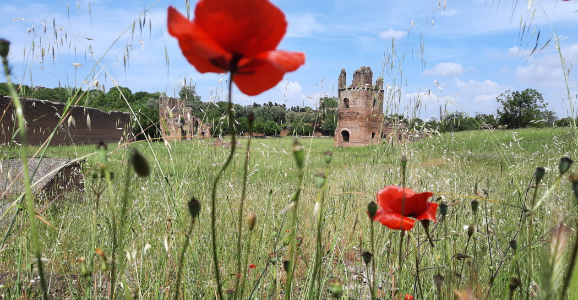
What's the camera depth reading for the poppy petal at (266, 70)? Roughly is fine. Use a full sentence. The z-distance from the camera to the poppy petal at (266, 70) is 252 mm.
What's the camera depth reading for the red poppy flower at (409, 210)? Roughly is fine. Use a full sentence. The z-distance from the camera to the red poppy flower at (409, 210) is 375 mm.
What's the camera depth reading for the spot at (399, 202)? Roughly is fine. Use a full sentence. The z-distance from the camera to the spot at (399, 202) is 370 mm.
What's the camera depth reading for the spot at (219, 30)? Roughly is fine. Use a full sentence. The z-distance from the camera to the spot at (219, 30) is 251 mm.
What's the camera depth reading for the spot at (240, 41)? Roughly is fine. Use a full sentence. The z-distance from the camera to the spot at (240, 41) is 254 mm.
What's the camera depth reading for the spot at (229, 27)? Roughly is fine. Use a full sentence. The z-distance from the camera to the spot at (229, 27) is 252 mm.
